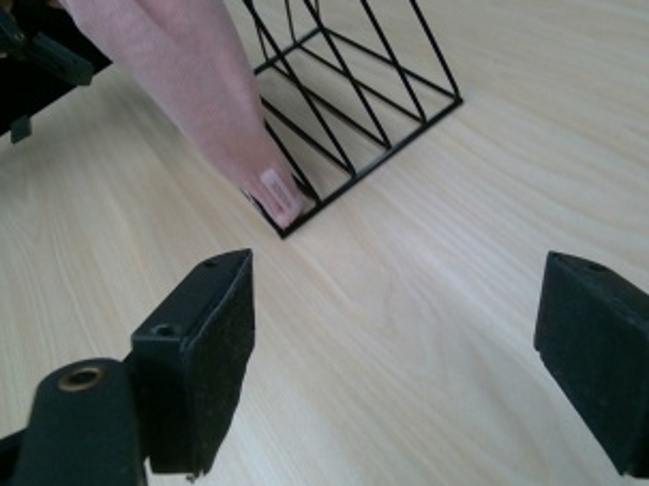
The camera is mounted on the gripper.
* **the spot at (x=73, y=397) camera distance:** 6.3 centimeters
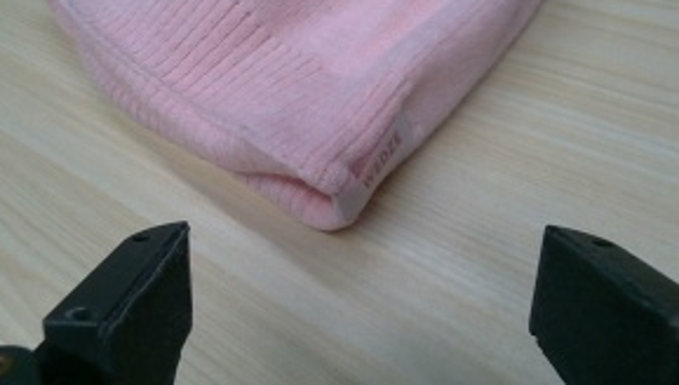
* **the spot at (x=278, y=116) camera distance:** 15.5 centimeters
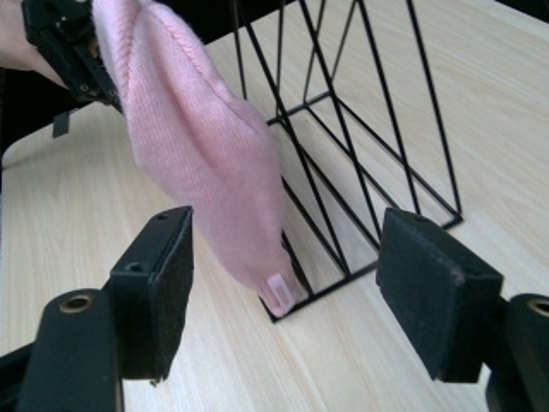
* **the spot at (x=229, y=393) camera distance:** 25.0 centimeters
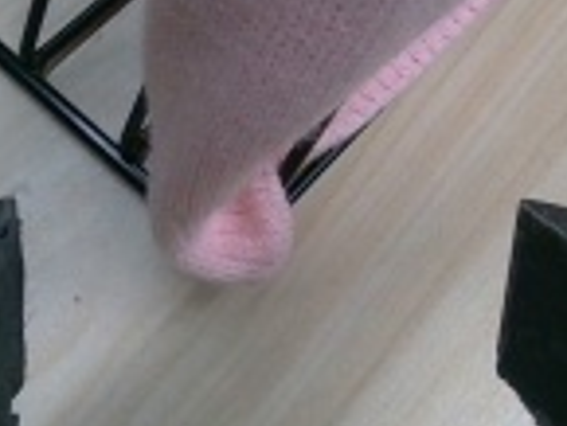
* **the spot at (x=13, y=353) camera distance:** 10.3 centimeters
